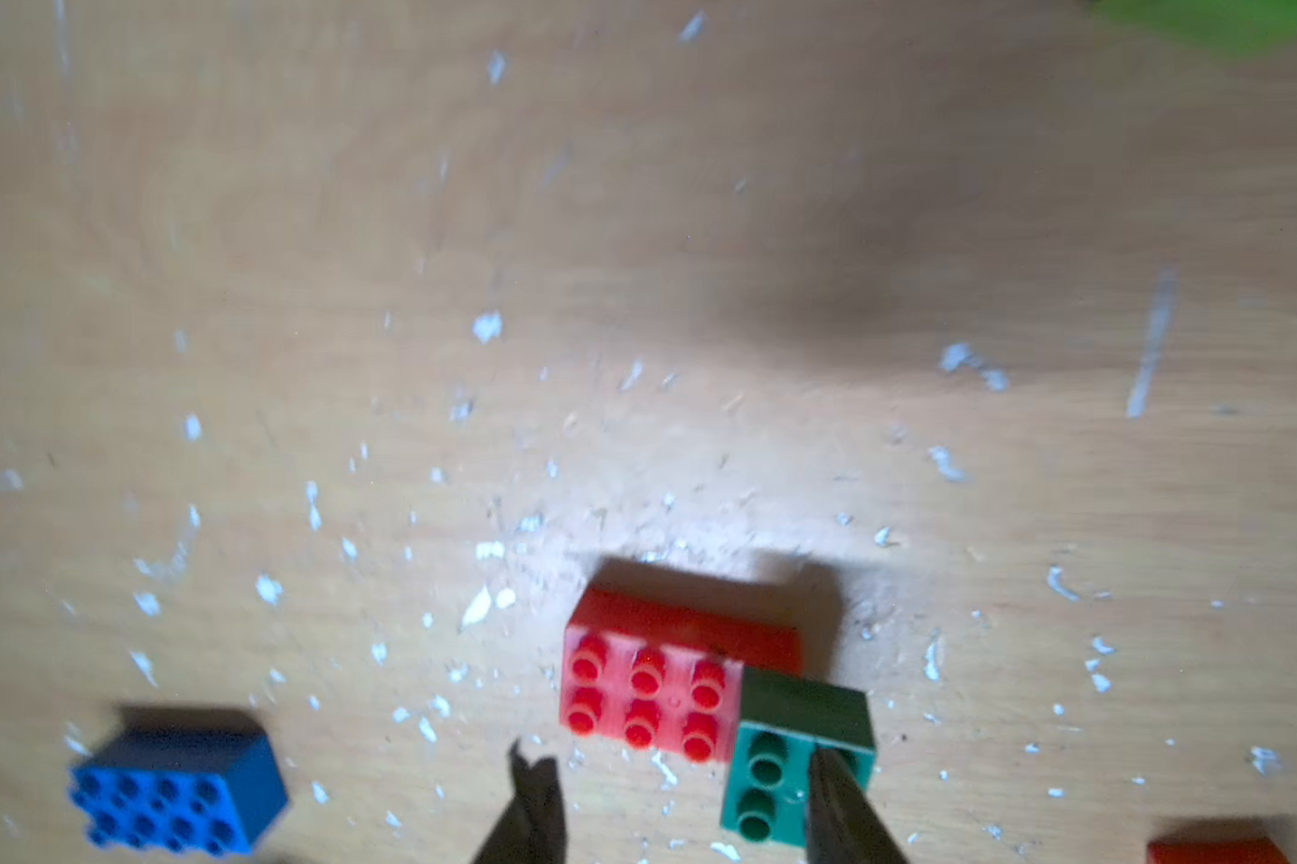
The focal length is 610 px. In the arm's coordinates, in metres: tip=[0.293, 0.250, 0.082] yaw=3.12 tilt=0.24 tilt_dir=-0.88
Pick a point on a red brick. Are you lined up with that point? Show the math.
Red brick: pixel (666, 692)
Going straight down, the gripper lands at: (717, 556)
Offset right in the image: about -0.010 m
Offset up in the image: about -0.027 m
Image right, in the arm's axes = (cos(yaw), sin(yaw)) = (cos(3.12), sin(3.12)) = (-1.000, 0.022)
Image up, in the arm's axes = (-sin(yaw), cos(yaw)) = (-0.022, -1.000)
Move = offset right * image right + offset up * image up = -0.010 * (-1.000, 0.022) + (-0.027) * (-0.022, -1.000) = (0.011, 0.027) m
New position = tip + move = (0.293, 0.250) + (0.011, 0.027) = (0.304, 0.277) m
Length of the move = sqrt(0.011^2 + 0.027^2) = 0.029 m
Lined up (within 0.02 m)? 0.029 >= 0.02, so no
